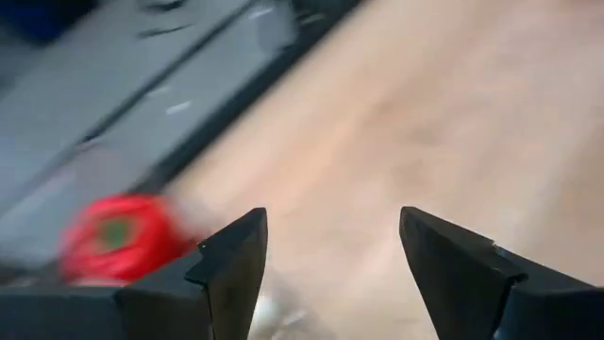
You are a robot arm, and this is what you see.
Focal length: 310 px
1. Measure how far the red pepper near column 118, row 237 sits above or below the gripper's centerline in the wrist view.
69 mm down
2. Please say whether the red pepper near column 118, row 237 lies to the right of the robot's hand. Reply YES or NO.
NO
3. Checking: how far is the red pepper near column 118, row 237 from my camera right now?
230 mm
